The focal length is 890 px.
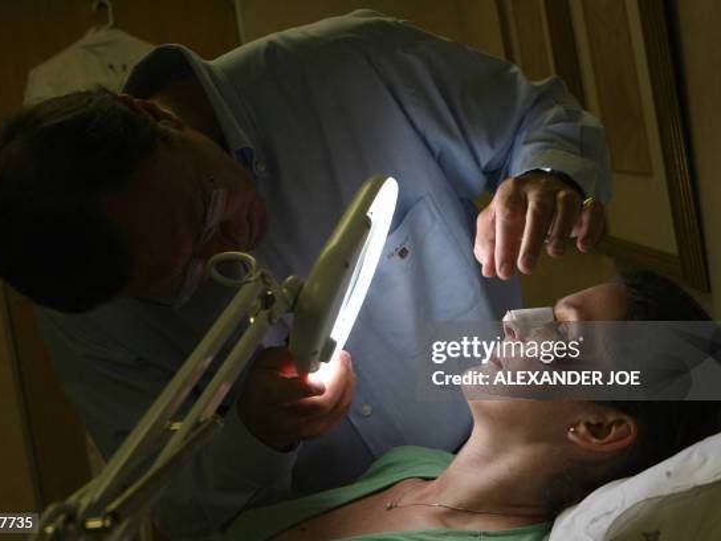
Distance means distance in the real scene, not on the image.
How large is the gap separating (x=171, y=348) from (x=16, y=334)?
165cm

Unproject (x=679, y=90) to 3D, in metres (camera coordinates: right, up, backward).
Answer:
(0.45, 0.26, -1.28)

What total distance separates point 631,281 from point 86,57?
1.86m

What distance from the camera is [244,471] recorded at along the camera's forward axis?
103 centimetres

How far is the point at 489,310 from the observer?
3.69 feet

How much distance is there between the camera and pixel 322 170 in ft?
3.74

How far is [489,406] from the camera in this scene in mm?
1056

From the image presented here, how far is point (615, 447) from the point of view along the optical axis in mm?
1006

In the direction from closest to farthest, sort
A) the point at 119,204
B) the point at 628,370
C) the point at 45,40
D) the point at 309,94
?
the point at 119,204 → the point at 628,370 → the point at 309,94 → the point at 45,40

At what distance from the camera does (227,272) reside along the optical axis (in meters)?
0.99

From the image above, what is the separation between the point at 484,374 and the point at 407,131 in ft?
1.08

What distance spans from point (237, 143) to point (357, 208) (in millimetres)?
381

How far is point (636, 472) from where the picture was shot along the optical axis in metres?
1.02

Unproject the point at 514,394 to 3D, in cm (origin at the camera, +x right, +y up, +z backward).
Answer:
(18, -14, -104)

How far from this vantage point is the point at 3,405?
2.56 m

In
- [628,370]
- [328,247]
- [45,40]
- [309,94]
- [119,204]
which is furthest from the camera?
[45,40]

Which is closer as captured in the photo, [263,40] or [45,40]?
[263,40]

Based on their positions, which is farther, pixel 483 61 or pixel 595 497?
pixel 483 61

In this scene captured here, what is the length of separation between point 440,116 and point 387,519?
1.66ft

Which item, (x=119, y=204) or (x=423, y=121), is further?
(x=423, y=121)

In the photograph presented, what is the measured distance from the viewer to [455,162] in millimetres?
1169

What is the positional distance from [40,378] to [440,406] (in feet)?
5.84

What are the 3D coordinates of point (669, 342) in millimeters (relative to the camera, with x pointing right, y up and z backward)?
(333, -78, -967)
